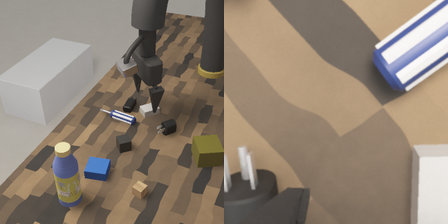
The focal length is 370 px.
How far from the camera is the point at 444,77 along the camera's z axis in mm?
187

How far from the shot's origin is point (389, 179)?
20.0 cm

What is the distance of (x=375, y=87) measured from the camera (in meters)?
0.188

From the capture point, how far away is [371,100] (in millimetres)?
190

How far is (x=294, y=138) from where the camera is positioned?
19.6cm

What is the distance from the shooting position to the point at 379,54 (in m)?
0.165

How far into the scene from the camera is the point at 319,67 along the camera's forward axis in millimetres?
186
